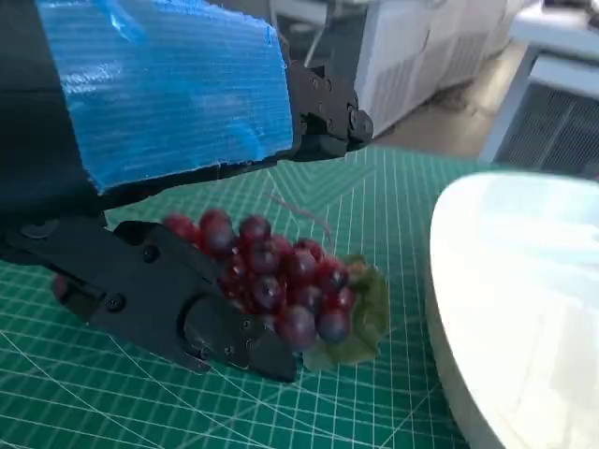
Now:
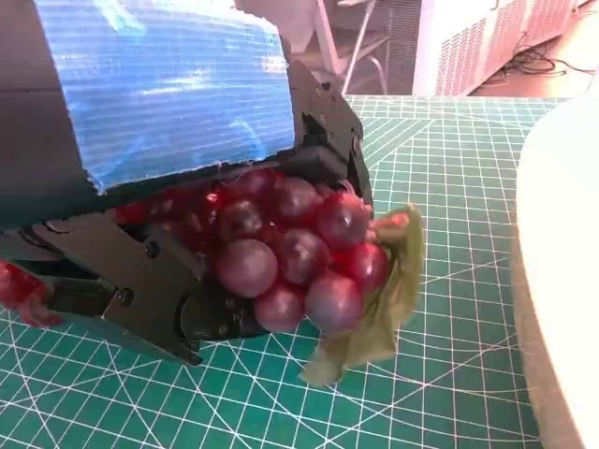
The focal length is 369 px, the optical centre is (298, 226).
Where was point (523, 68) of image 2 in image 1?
[442, 105]
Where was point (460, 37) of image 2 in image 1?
[393, 72]
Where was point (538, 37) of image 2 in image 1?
[455, 80]
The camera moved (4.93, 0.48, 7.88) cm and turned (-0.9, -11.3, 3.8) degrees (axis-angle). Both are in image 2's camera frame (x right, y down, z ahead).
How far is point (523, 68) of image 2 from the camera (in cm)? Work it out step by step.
Match in image 1: (442, 105)
Lens distortion: small
Without the rotation = (442, 105) rotated by (0.9, 11.3, -3.8) degrees = (525, 73)
Shift in y = 73 − 68 = 5 px, too small to triangulate
Estimated depth ≈ 270.0 cm
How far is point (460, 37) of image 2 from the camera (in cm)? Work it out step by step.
Match in image 1: (393, 72)
Lens distortion: small
Without the rotation = (393, 72) rotated by (0.9, 11.3, -3.8) degrees = (465, 45)
Shift in y = 45 − 37 = 8 px, too small to triangulate
Estimated depth ≈ 199.5 cm
